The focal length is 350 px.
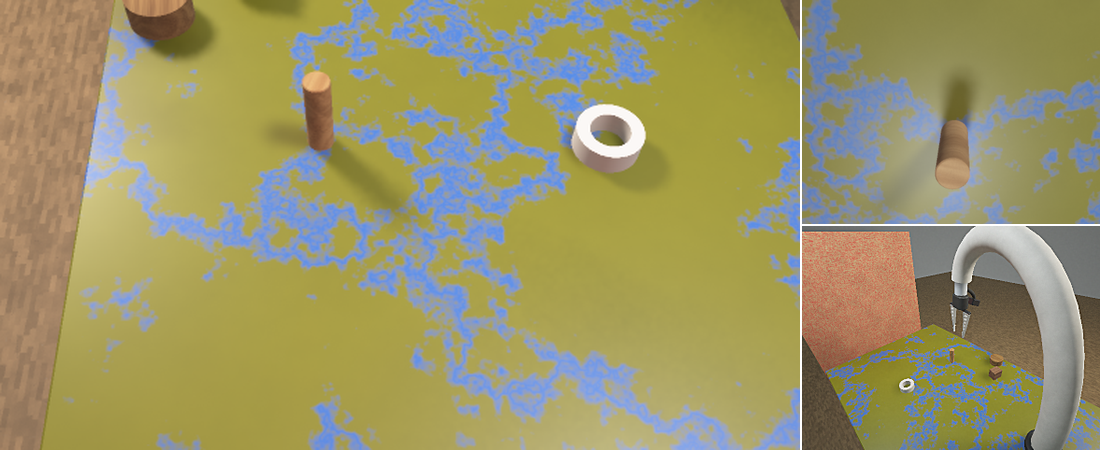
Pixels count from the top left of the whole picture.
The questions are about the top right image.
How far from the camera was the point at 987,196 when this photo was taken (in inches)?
11.08

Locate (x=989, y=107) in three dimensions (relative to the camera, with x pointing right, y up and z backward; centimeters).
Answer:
(2.8, 0.3, -25.8)

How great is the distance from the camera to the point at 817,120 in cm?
26.5

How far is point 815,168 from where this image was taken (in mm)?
278

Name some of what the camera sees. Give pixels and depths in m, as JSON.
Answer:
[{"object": "cylinder", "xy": [953, 156], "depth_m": 0.201}]

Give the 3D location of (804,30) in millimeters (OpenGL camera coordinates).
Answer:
(-101, 55, -245)

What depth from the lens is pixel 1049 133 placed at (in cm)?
26.3

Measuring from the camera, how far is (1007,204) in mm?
283

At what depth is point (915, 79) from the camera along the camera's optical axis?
25.3cm

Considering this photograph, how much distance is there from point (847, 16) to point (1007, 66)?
0.115 metres

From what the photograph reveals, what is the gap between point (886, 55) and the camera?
24.8 cm

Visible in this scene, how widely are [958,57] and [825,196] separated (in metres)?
0.157

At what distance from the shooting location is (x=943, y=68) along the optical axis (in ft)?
0.821
